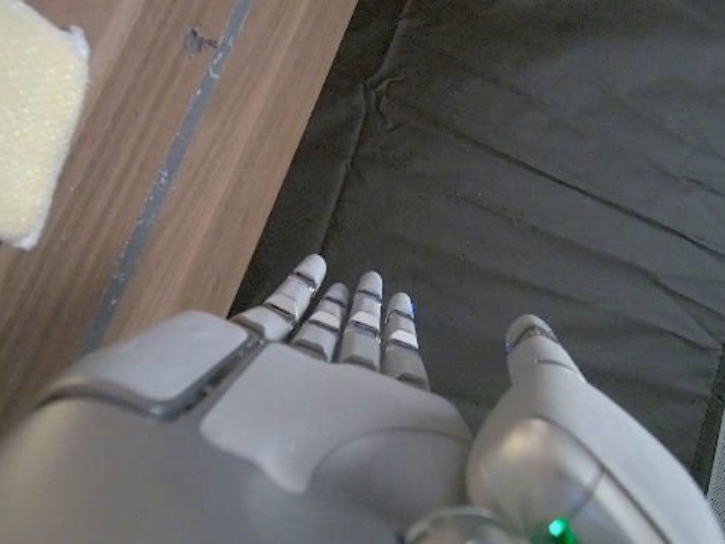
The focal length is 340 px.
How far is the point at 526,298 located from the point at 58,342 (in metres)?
0.559

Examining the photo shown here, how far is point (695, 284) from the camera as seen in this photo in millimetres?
569

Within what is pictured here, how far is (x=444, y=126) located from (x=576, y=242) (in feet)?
0.953

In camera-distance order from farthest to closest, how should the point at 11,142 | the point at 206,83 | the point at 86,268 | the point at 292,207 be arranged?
1. the point at 292,207
2. the point at 206,83
3. the point at 86,268
4. the point at 11,142

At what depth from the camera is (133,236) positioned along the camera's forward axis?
0.230 metres

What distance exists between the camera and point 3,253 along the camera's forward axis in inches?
6.04

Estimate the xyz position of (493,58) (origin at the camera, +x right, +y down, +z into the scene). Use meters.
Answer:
(0.222, -0.332, 0.560)

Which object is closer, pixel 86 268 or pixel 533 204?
pixel 86 268

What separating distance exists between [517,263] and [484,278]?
0.064m

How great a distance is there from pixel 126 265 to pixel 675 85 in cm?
87.6

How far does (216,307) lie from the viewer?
43.0cm

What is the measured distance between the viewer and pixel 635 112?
57.7 centimetres

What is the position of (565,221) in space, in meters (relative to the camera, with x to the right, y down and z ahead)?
(0.351, -0.080, 0.553)

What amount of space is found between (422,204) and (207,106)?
13.56 inches

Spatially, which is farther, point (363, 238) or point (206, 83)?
point (363, 238)

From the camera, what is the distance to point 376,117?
1.756 feet

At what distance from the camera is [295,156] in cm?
52.0

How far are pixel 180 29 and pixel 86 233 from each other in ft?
0.388

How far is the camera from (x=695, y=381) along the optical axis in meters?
0.560

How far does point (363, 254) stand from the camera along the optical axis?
520 mm

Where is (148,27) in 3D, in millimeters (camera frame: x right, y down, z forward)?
(-107, -114, 184)

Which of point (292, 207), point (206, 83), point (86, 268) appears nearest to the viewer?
point (86, 268)

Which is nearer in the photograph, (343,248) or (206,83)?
(206,83)
